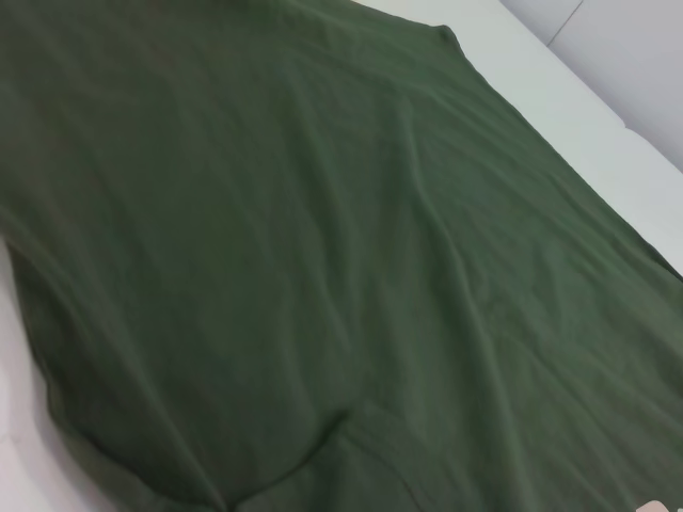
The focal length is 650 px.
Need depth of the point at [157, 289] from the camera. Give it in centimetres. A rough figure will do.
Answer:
24
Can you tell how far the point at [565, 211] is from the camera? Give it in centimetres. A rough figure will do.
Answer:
50
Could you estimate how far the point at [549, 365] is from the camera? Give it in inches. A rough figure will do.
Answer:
13
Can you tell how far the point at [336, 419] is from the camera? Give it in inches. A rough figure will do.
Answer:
9
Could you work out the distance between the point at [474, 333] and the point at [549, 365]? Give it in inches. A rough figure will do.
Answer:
2
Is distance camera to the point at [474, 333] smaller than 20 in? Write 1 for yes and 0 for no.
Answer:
1
